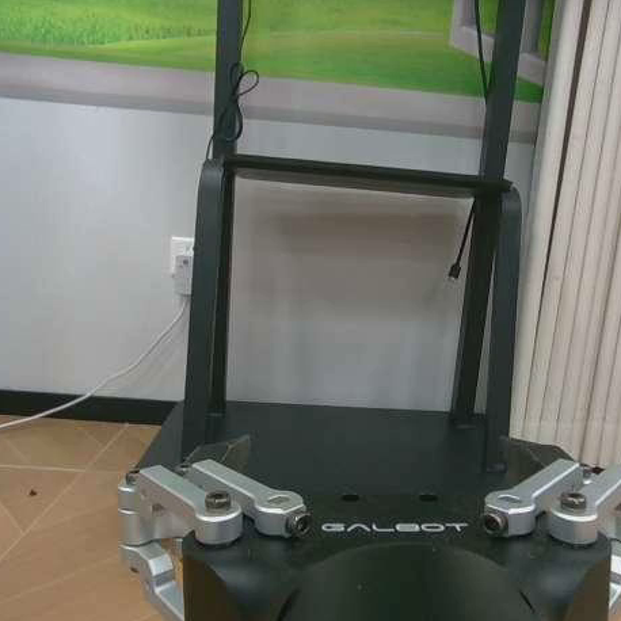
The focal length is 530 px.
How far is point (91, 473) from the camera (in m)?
0.990
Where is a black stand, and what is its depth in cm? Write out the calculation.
Pixel: (201, 422)
Opposite edges: (196, 228), (520, 234)
Apparent size = √((520 − 196)² + (234 − 228)²) = 324 px
Real size ≈ 55.4 cm
Depth = focal length × real size / apparent size = 530 × 55.4 / 324 = 90.6 cm
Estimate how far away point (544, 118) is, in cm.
102.6
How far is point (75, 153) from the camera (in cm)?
110.3
